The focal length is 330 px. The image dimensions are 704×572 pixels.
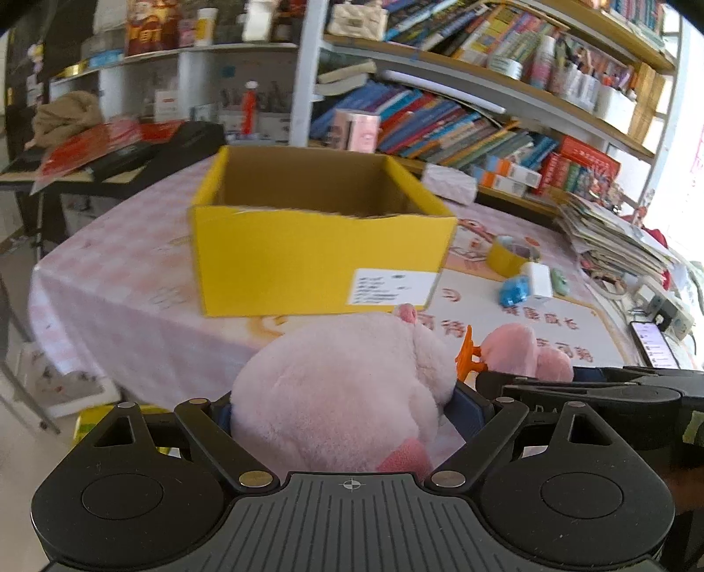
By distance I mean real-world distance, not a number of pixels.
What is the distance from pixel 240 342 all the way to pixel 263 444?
20.9 cm

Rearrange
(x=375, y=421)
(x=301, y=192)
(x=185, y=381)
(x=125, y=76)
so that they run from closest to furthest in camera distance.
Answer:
(x=375, y=421)
(x=185, y=381)
(x=301, y=192)
(x=125, y=76)

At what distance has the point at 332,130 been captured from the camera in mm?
537

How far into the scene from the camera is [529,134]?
28.44 inches

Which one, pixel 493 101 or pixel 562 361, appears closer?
pixel 562 361

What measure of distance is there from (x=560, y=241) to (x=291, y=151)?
2.092ft

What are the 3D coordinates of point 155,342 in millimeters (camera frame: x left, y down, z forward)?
(218, 43, 310)

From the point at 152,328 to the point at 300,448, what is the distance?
0.941 feet

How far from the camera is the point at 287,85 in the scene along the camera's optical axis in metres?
0.834

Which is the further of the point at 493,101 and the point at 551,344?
the point at 493,101

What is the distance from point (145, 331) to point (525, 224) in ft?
2.560

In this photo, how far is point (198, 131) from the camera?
2.280ft

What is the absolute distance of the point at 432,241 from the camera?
0.989 feet

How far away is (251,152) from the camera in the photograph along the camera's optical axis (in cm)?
39.5

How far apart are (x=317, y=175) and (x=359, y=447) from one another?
41.9 cm

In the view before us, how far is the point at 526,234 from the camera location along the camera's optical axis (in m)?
0.639

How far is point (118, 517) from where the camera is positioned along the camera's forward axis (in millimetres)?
39

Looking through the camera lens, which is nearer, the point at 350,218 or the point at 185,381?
the point at 350,218

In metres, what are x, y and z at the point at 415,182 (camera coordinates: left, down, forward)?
(-0.072, -0.142, 0.362)

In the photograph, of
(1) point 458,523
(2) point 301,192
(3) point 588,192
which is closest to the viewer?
(1) point 458,523

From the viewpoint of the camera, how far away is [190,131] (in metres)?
0.694

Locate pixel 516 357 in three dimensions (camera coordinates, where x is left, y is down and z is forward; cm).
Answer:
(-10.8, 3.6, 19.8)

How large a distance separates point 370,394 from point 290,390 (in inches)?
0.95
